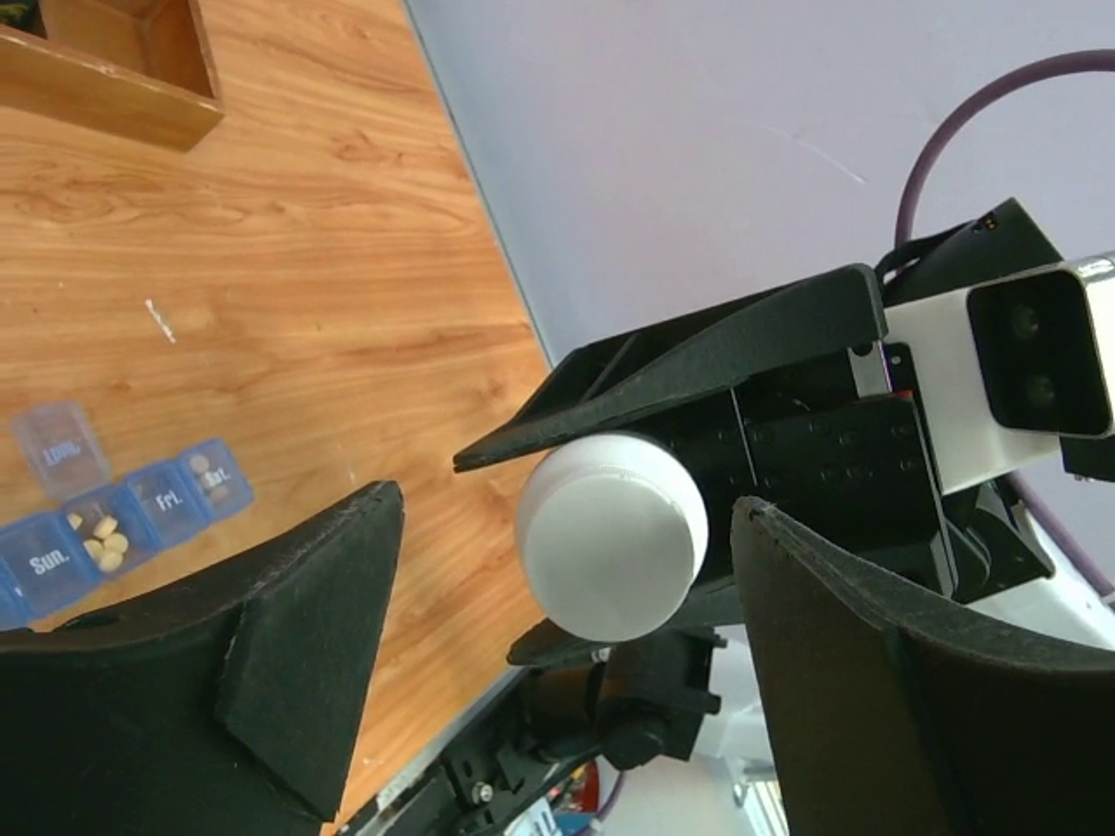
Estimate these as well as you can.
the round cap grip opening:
4 centimetres
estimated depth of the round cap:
15 centimetres
